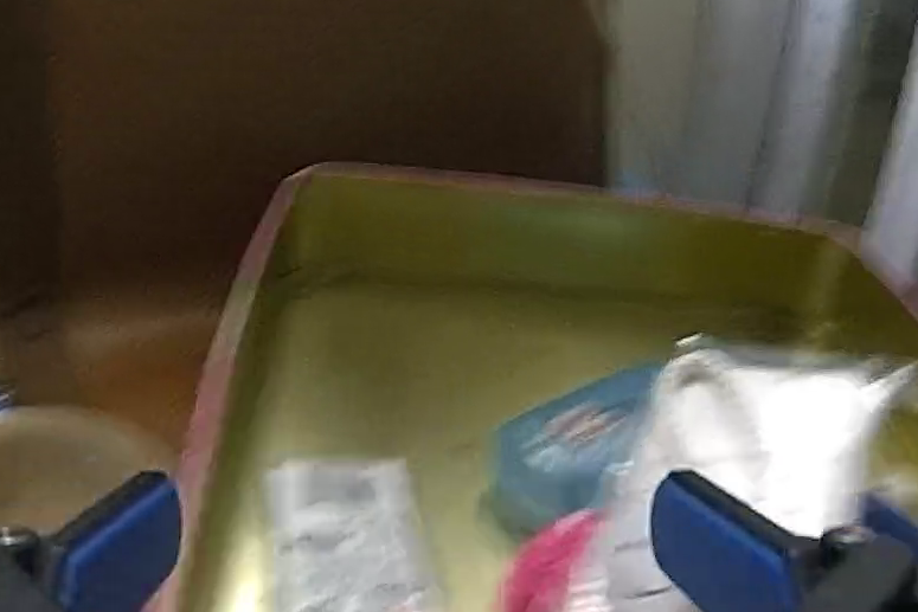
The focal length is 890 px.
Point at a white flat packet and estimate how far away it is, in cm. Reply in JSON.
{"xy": [360, 555], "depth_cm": 27.8}
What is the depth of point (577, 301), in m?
0.473
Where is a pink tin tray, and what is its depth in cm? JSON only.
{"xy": [644, 224], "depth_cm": 45.3}
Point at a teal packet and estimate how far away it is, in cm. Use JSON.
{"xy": [567, 443], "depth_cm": 31.3}
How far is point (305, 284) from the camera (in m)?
0.454
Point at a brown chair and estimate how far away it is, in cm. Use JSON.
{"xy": [289, 58], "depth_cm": 41.5}
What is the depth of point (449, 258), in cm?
45.8
